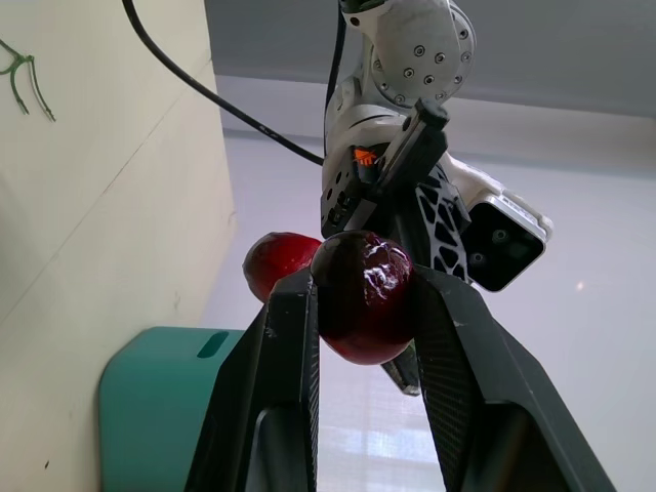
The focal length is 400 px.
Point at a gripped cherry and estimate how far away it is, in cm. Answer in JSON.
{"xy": [360, 293], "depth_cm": 8.7}
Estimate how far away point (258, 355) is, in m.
0.06
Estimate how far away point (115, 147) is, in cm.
42.9
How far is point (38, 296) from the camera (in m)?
0.34
